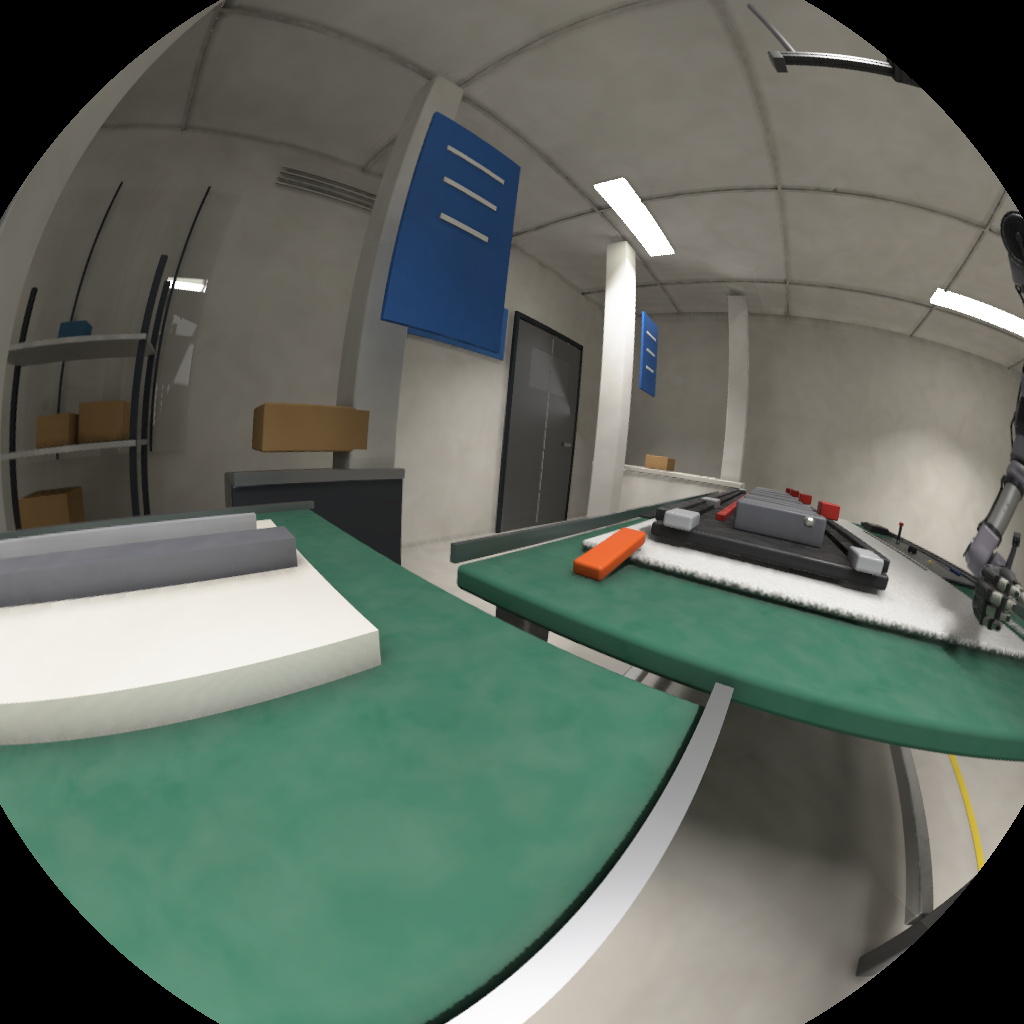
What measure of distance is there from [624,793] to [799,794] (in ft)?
4.232

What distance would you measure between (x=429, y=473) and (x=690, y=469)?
3.689 metres

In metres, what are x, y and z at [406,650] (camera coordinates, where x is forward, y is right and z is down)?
(0.339, -0.109, 0.144)

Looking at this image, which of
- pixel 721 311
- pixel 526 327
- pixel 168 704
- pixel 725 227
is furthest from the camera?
pixel 721 311

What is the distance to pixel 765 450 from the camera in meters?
3.937

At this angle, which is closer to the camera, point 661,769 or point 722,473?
point 661,769

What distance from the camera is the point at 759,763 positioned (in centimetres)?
84.9

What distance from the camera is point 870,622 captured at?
318mm

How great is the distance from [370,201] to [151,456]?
2.588 meters

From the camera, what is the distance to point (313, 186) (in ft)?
5.250

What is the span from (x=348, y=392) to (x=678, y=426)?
472.7 centimetres

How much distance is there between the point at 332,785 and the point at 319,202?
3316 millimetres

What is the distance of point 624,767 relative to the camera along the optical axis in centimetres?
20.4

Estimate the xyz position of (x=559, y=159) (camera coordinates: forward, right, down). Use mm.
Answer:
(1794, 374, -2772)

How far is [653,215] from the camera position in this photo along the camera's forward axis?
91.77 inches

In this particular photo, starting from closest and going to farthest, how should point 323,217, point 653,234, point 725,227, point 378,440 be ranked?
point 378,440 → point 323,217 → point 725,227 → point 653,234

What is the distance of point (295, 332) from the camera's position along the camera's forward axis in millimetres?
1988

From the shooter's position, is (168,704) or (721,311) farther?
(721,311)

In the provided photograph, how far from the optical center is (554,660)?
0.349m

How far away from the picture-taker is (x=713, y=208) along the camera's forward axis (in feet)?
6.401

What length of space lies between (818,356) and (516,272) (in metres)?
4.144

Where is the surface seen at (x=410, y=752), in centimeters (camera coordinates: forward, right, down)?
(20.7, -7.3, 17.2)

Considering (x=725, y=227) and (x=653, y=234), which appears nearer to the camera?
(x=725, y=227)
